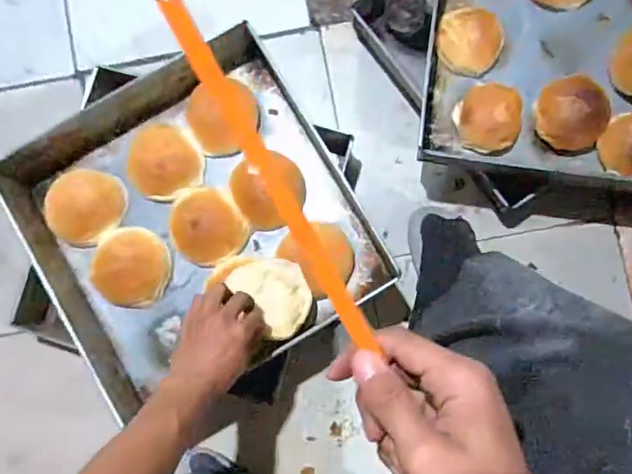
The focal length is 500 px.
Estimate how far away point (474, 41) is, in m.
0.712
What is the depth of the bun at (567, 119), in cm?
71.4
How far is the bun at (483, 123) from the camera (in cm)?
71.7
